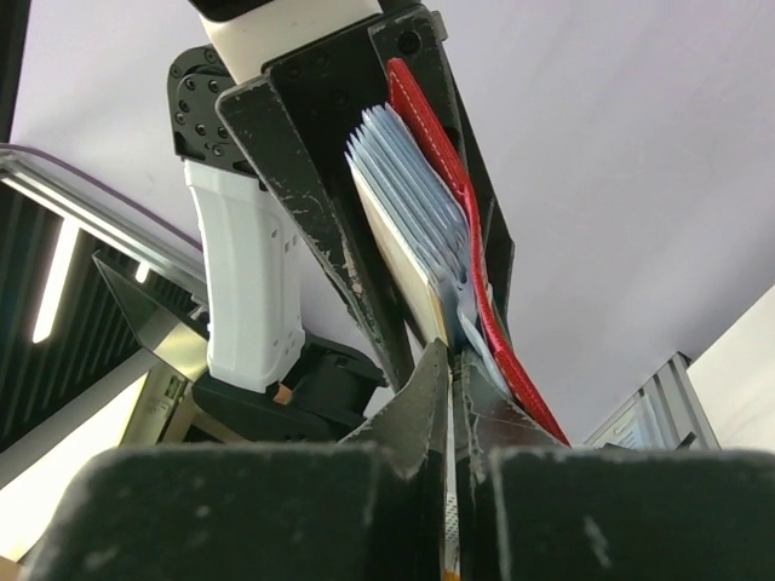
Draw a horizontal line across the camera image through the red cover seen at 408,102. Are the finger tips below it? Yes.
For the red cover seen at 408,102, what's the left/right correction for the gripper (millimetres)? Maybe 14 millimetres left.
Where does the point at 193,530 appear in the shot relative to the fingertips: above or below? The point at 193,530 appears below the fingertips in the shot.
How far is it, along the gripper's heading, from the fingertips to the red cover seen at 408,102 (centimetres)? Approximately 6.6 centimetres.
